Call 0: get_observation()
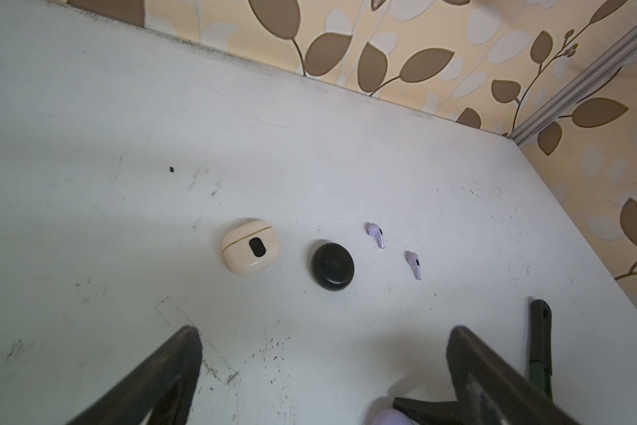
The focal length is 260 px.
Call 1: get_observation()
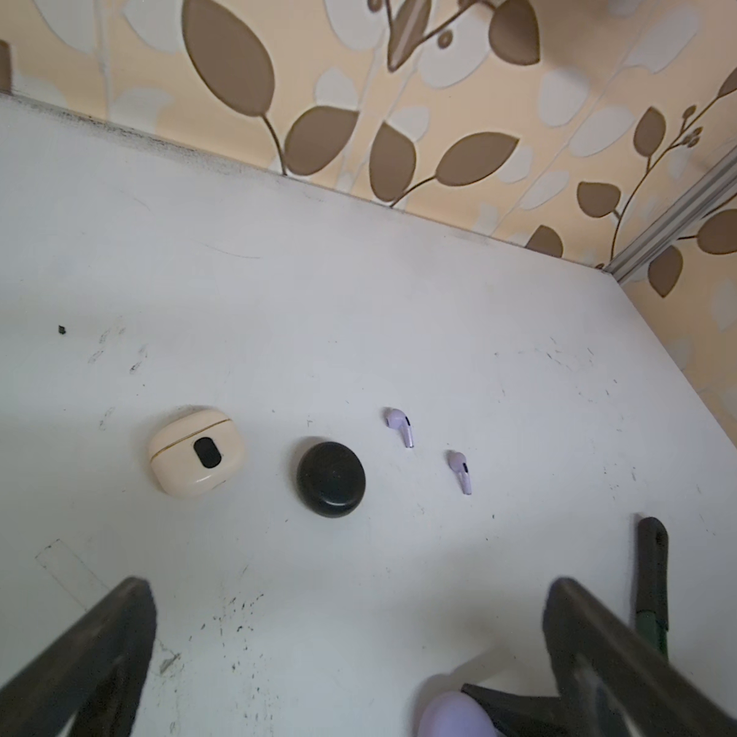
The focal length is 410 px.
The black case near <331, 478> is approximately 49 millimetres in width.
